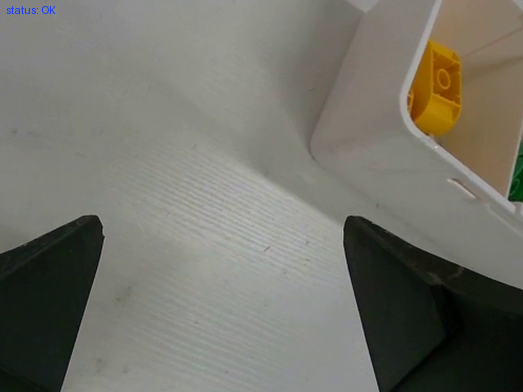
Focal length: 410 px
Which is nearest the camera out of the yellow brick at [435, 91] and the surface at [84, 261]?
That's the surface at [84, 261].

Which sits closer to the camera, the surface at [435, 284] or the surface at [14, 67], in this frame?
The surface at [435, 284] is the nearer one.

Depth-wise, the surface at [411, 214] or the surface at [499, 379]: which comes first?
The surface at [499, 379] is closest.

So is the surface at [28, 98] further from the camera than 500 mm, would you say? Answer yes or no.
no

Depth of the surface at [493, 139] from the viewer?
It's 273 mm away.

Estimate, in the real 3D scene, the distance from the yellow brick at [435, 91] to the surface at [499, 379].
Approximately 230 mm.

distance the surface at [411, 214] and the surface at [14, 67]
248 mm or so.

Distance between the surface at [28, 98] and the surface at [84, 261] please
Best guess: 106 mm.

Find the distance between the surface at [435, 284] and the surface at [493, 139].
Just about 225 mm.

